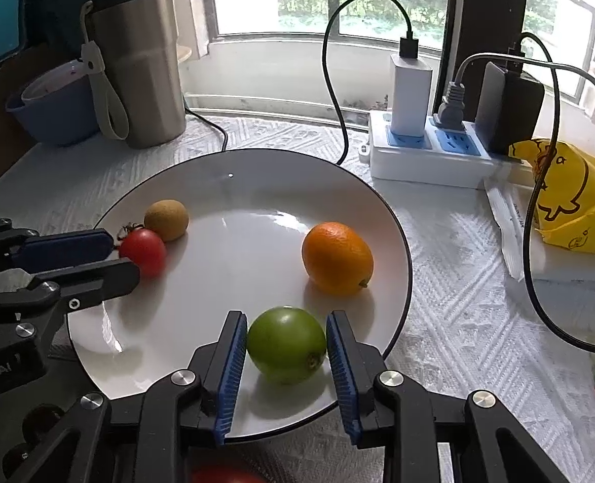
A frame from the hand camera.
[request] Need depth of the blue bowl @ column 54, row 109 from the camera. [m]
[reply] I'd estimate 0.234 m.
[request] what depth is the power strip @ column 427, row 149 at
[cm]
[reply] 20.6 cm, roughly.
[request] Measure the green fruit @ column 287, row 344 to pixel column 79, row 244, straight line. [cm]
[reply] Around 11.8 cm, point to point.
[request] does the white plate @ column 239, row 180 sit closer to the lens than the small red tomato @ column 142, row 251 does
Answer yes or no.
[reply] No
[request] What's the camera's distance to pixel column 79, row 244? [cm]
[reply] Depth: 13.4 cm.
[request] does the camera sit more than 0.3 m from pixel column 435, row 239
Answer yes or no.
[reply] No
